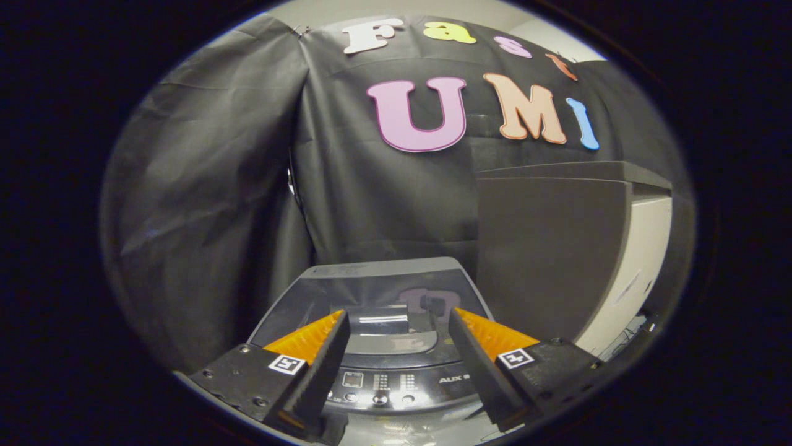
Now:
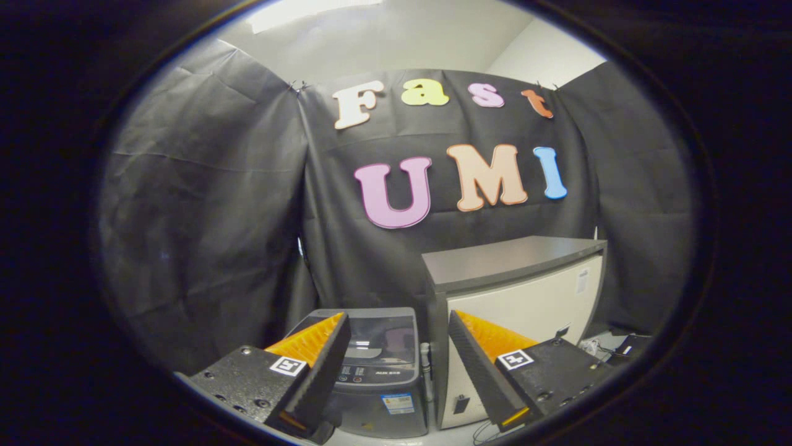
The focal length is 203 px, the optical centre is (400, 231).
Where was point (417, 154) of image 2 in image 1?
[448, 75]
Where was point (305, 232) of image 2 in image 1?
[297, 159]
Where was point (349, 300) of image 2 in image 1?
[355, 252]
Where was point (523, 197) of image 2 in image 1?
[563, 138]
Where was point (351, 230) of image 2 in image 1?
[360, 155]
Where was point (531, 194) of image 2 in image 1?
[569, 138]
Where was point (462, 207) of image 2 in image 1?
[505, 133]
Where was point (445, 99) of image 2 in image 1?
[472, 40]
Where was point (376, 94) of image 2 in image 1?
[394, 28]
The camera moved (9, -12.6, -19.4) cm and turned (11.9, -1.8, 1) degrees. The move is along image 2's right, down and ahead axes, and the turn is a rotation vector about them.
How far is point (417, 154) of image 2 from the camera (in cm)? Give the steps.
Same point in image 1: (448, 75)
Lens distortion: too large to triangulate
Estimated depth ≈ 73.5 cm
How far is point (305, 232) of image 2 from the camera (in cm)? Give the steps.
Same point in image 1: (297, 159)
Lens distortion: too large to triangulate
Estimated depth ≈ 76.3 cm
